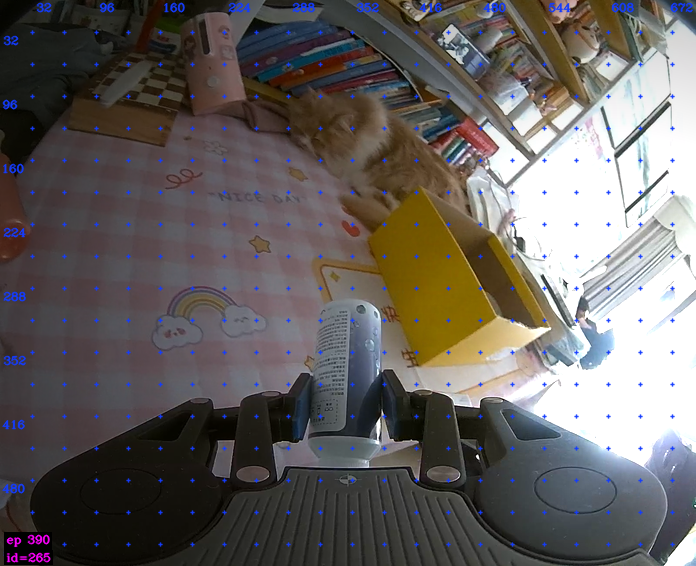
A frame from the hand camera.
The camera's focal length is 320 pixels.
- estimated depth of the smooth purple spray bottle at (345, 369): 12.9 centimeters
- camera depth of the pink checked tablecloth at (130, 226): 24.6 centimeters
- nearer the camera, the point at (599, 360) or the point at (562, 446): the point at (562, 446)
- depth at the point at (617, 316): 284.2 centimeters
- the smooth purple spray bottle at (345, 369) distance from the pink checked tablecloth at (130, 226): 25.2 centimeters
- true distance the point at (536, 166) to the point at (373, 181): 70.8 centimeters
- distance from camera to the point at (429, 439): 7.4 centimeters
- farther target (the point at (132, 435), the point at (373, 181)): the point at (373, 181)
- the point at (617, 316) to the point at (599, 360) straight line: 110.4 centimeters
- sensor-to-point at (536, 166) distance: 89.1 centimeters
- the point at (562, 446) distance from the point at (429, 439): 3.5 centimeters
